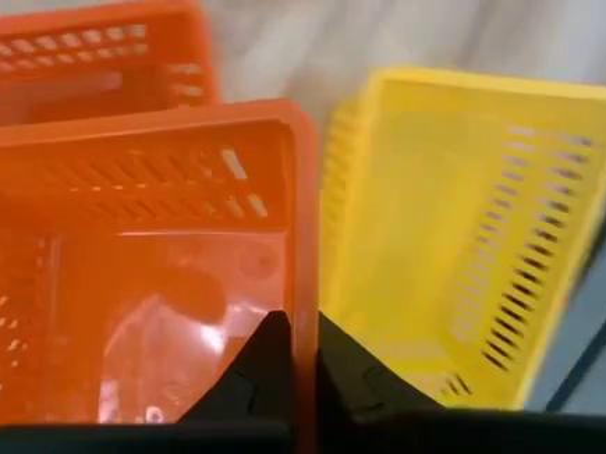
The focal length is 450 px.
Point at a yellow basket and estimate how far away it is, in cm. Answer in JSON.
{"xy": [471, 223], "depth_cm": 24.3}
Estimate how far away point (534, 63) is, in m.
0.221
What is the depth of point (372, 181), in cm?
22.4
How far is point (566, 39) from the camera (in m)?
0.220
